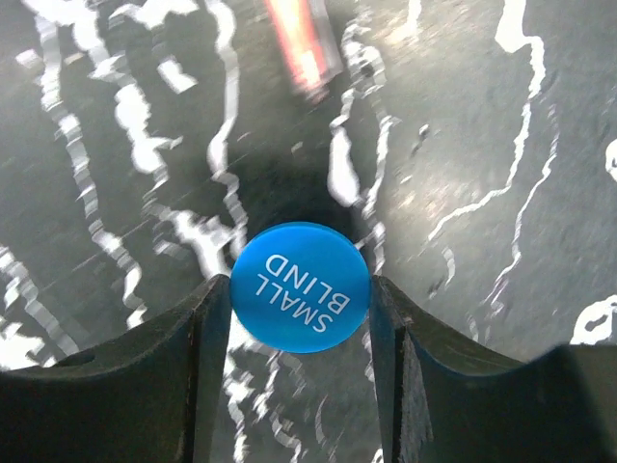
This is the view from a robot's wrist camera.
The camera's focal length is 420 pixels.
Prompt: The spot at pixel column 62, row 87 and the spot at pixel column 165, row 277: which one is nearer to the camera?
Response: the spot at pixel column 62, row 87

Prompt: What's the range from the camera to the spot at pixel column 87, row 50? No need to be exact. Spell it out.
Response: fourteen centimetres

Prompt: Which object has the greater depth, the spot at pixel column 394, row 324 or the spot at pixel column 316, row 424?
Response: the spot at pixel column 316, row 424

